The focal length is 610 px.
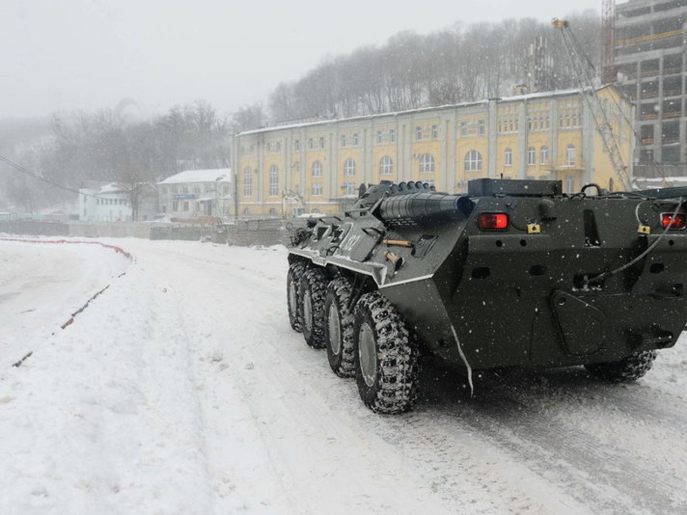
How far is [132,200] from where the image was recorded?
73188 mm

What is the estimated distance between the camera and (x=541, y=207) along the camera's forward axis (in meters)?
3.99

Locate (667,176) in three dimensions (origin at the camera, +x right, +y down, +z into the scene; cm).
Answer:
(2744, -690, 5138)

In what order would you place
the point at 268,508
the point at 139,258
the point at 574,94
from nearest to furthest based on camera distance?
the point at 268,508 < the point at 139,258 < the point at 574,94

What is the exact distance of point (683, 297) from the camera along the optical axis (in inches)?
169

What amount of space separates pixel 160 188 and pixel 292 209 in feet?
118

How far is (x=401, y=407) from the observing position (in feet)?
15.1

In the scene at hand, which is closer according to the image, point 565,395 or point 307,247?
point 565,395

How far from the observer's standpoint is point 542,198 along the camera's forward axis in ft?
13.3

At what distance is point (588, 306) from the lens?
13.3 ft

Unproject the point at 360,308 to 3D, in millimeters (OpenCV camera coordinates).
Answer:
(137, 417, 4980)

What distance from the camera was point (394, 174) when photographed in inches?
1833

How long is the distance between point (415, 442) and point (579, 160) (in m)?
37.4

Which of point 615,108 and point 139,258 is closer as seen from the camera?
point 139,258

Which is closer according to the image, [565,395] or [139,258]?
[565,395]

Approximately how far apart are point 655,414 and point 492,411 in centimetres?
118

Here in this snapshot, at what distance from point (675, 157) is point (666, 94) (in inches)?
291

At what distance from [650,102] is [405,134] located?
30.1m

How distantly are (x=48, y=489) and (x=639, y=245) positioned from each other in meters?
3.82

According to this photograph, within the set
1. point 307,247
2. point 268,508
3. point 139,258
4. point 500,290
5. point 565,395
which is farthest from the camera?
point 139,258

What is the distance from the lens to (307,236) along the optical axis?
28.9 feet

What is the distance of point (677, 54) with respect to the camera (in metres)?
59.4

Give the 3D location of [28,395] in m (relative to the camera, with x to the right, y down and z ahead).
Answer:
(-2.16, 0.95, 4.17)
